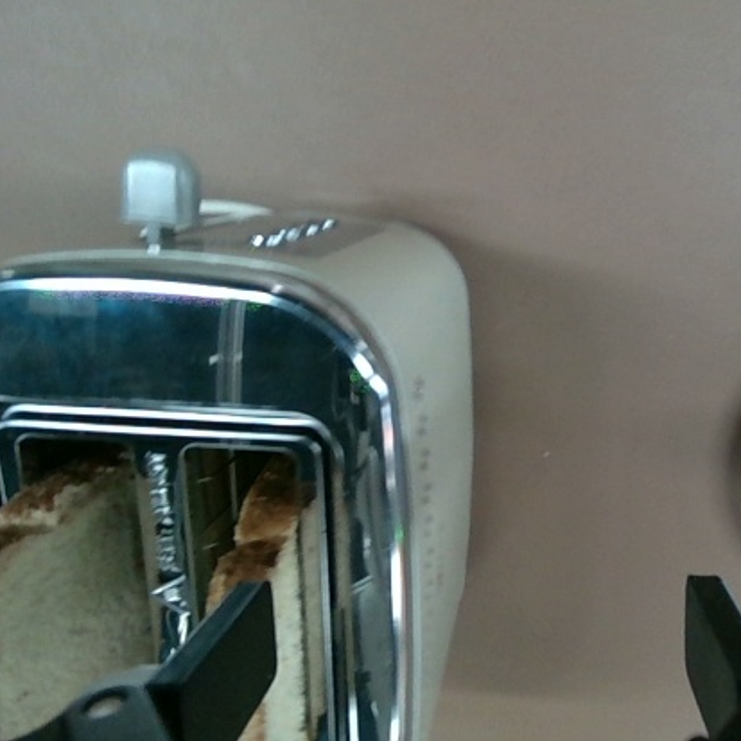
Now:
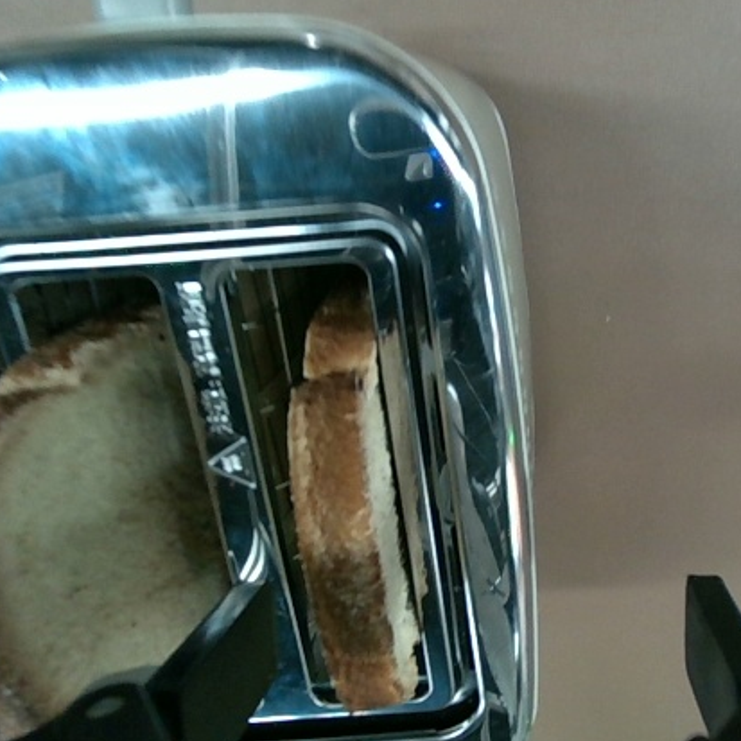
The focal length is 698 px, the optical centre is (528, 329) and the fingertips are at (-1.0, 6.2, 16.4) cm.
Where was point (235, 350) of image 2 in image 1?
[187, 505]
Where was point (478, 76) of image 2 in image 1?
[448, 237]
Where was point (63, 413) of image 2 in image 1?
[39, 549]
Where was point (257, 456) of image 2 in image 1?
[193, 591]
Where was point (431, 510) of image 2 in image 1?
[332, 648]
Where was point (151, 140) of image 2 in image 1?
[141, 348]
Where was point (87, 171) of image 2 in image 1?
[88, 363]
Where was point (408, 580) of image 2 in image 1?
[305, 705]
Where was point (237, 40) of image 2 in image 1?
[218, 280]
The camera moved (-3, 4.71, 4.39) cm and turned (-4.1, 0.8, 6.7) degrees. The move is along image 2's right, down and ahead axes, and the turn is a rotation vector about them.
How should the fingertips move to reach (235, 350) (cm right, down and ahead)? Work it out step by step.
Same point in image 1: (187, 505)
Lens distortion: small
Corrected for the turn = (187, 505) rotated by (4.1, -0.8, -6.7) degrees = (201, 492)
Shift in y = 492 - 350 = 142 px
Pixels from centre = 492 - 329 = 163 px
Depth = (focal length * move down - pixels from centre * move ahead) / shift = (698 * 4.71 - 163 * 4.39) / 142 = (3287.58 - 715.57) / 142 = 2572.01 / 142 = 18.1 cm
Right of the camera = (x - centre x) * depth / focal length = (235 - 528) * 18.1 / 698 = -7.6 cm
Down from the camera = (y - centre y) * depth / focal length = (350 - 329) * 18.1 / 698 = 0.5 cm
From the fingertips = (right, down, depth) - fingertips = (-7.6, 0.5, 18.1) - (-1.0, 6.2, 16.4) = (-6.6, -5.7, 1.7) cm
Is that point where the fingertips would close? no
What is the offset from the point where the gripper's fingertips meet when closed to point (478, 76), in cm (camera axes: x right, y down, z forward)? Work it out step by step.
Same point in image 1: (448, 237)
Lens distortion: small
Corrected for the turn = (448, 237) rotated by (4.1, -0.8, -6.7) degrees = (424, 196)
Shift in y = 196 - 76 = 120 px
Pixels from centre = 196 - 329 = -133 px
Depth = (focal length * move down - pixels from centre * move ahead) / shift = (698 * 4.71 - (-133) * 4.39) / 120 = (3287.58 - (-583.87)) / 120 = 3871.45 / 120 = 32.3 cm
Right of the camera = (x - centre x) * depth / focal length = (478 - 528) * 32.3 / 698 = -2.3 cm
Down from the camera = (y - centre y) * depth / focal length = (76 - 329) * 32.3 / 698 = -11.7 cm
From the fingertips = (right, down, depth) - fingertips = (-2.3, -11.7, 32.3) - (-1.0, 6.2, 16.4) = (-1.3, -17.9, 15.9) cm
Is that point where the fingertips would close? no
